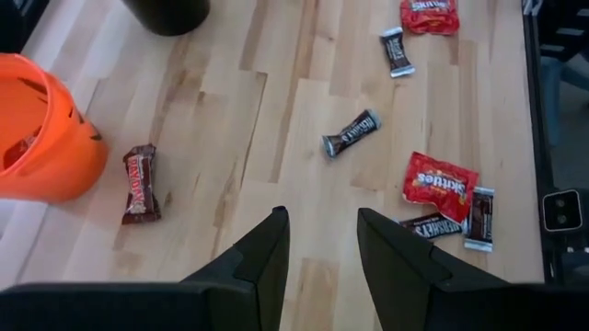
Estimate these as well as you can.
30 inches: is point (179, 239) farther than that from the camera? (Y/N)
N
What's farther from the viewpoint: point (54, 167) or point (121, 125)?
Point (121, 125)
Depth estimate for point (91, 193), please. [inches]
14.3 inches
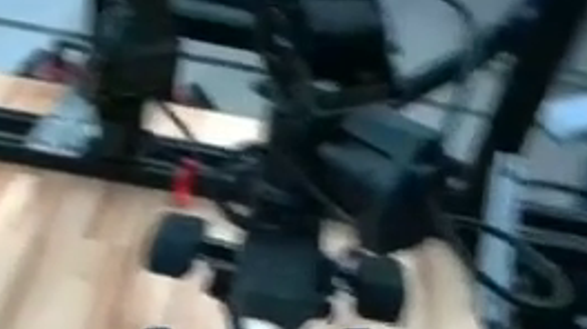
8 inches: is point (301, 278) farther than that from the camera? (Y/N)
Y
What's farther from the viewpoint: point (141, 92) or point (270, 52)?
Point (141, 92)
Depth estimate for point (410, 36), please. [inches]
147.4 inches
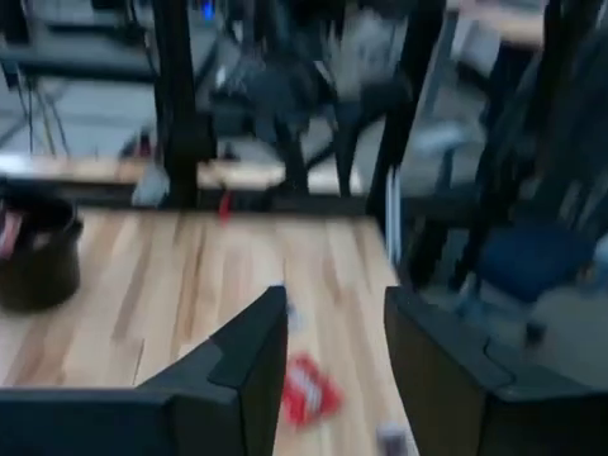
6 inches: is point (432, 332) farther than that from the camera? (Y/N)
N
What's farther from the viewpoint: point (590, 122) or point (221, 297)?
Point (590, 122)
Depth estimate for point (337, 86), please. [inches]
14.8 inches
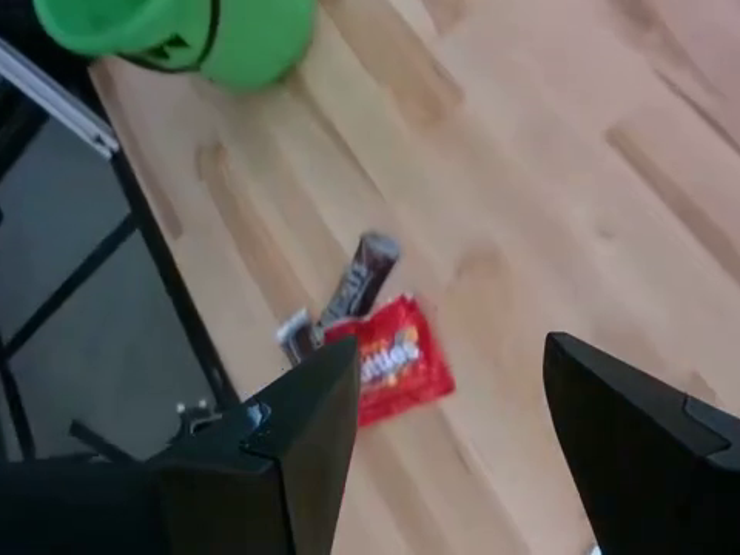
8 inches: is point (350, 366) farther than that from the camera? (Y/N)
N
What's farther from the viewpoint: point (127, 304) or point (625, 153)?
Point (127, 304)
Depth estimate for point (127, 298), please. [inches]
71.3 inches
